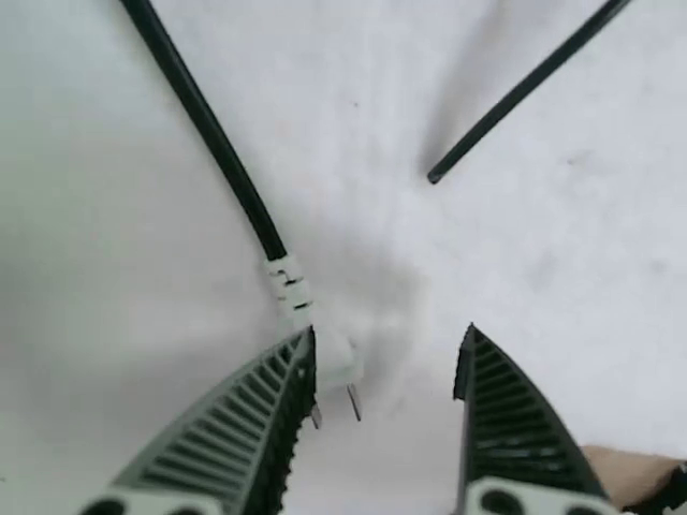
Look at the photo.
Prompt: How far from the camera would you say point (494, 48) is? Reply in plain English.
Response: Maybe 11.5cm.

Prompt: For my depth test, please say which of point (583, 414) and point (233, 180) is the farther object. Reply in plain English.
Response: I'd go with point (583, 414).

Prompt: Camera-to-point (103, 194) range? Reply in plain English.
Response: Roughly 12.8cm from the viewpoint.

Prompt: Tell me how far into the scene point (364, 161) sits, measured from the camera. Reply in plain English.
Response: Somewhere near 12.7cm.

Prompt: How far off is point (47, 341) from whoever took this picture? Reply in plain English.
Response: The camera is 14.8cm from point (47, 341).

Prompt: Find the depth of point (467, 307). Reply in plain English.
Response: Roughly 14.9cm from the viewpoint.

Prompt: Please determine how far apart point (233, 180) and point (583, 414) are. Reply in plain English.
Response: It comes to 14.8cm.

